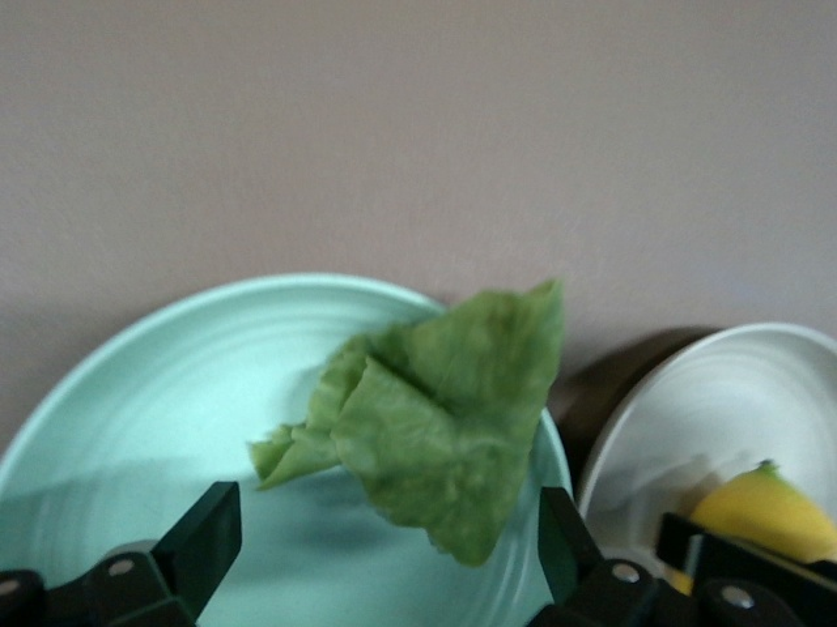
Which side edge, right or left, would the lemon leave the frame through if it took the longest horizontal path out?
=> left
In a left-right mirrored copy of the photo, which side of the lettuce is the lemon on, left or right?
=> left
